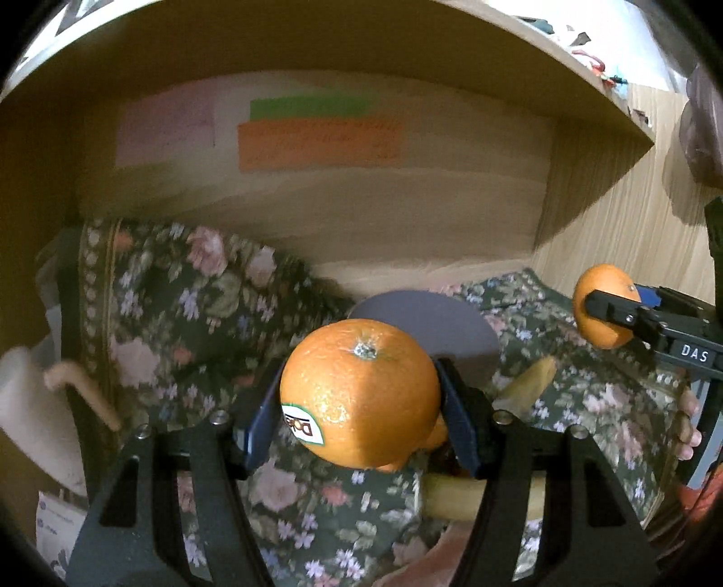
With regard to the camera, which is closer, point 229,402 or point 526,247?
point 229,402

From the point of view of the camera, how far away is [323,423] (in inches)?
3.10

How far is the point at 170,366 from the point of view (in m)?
0.221

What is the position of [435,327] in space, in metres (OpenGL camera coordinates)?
(0.101, -0.049, -0.365)

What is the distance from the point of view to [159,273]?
0.659 feet

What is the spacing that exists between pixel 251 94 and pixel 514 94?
1.146 feet

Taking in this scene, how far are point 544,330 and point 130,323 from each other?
53.2 centimetres

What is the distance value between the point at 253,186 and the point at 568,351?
49.0 centimetres

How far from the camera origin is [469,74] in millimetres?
236

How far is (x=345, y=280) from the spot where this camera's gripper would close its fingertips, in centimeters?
28.4

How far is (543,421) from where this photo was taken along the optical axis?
22.3 cm

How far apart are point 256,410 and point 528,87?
1.342 feet

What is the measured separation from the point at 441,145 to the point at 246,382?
15.32 inches

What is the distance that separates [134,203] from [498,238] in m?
0.578

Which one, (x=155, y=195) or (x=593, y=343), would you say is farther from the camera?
(x=155, y=195)

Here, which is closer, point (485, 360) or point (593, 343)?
point (593, 343)

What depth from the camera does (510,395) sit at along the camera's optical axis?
22.5 centimetres

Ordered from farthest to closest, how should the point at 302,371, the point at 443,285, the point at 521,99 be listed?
the point at 443,285, the point at 521,99, the point at 302,371

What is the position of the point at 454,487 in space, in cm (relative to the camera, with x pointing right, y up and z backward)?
(6.5, -13.7, -14.9)

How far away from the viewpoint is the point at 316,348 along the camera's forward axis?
0.309ft

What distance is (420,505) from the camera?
5.76 inches

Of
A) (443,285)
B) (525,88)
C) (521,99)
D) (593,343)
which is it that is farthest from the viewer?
(443,285)

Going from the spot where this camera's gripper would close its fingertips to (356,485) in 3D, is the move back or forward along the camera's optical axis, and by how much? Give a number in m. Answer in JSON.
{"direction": "forward", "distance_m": 0.053}

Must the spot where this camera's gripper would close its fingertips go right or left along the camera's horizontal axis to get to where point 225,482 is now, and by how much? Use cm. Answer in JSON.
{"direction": "left", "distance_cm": 3.0}

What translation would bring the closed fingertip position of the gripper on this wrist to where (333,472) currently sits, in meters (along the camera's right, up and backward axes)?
(-0.023, -0.115, -0.062)

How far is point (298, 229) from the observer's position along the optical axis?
1.157 ft

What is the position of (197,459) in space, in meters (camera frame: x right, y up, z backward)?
(-0.040, -0.041, -0.050)
